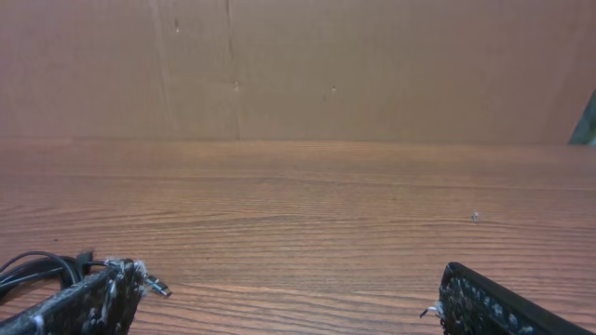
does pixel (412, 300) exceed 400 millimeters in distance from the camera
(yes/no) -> No
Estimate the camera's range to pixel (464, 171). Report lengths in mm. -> 499
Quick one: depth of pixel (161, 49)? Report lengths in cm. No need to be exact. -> 56
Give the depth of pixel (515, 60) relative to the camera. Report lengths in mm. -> 525
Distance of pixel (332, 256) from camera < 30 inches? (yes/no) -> Yes
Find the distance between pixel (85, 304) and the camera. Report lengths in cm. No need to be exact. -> 7
